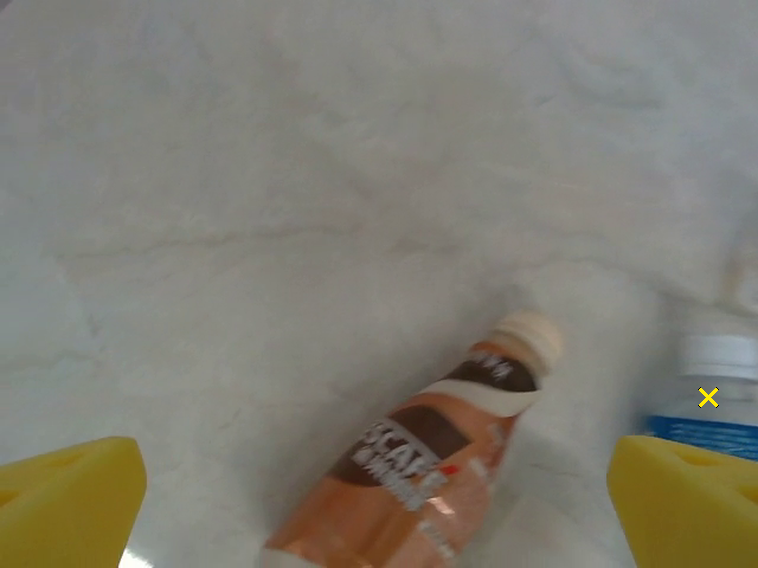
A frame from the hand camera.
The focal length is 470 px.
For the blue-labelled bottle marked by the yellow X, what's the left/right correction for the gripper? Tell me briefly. About 16.0 cm right, I think.
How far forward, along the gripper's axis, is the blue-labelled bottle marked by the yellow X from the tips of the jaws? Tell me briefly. Still 10.6 cm.
